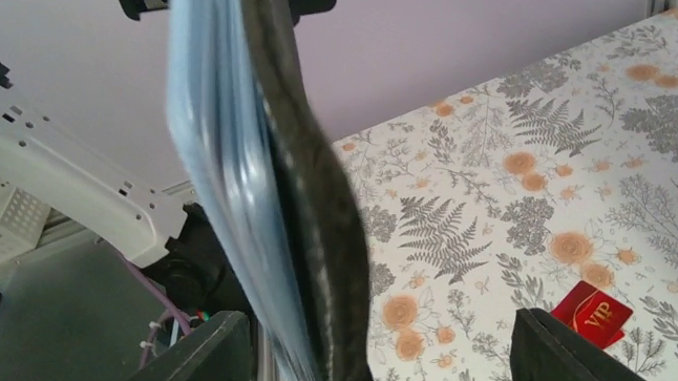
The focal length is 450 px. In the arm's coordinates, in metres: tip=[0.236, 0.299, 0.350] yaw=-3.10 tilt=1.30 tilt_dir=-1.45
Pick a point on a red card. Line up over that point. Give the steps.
Red card: at (589, 311)
Where the gripper would land: (385, 334)
Offset right in the image ≈ 0.102 m
Offset up in the image ≈ 0.188 m
Image right, in the arm's axes = (cos(yaw), sin(yaw)) = (cos(-3.10), sin(-3.10)) = (-0.999, -0.042)
Image up, in the arm's axes = (-sin(yaw), cos(yaw)) = (0.042, -0.999)
Move = offset right × image right + offset up × image up = 0.102 × (-0.999, -0.042) + 0.188 × (0.042, -0.999) = (-0.094, -0.192) m
New position = tip + move = (0.236, 0.299) + (-0.094, -0.192) = (0.142, 0.107) m
Length of the move = √((-0.094)² + (-0.192)²) = 0.214 m
Lined up before moving (within 0.02 m)? 0.214 ≥ 0.02, so no
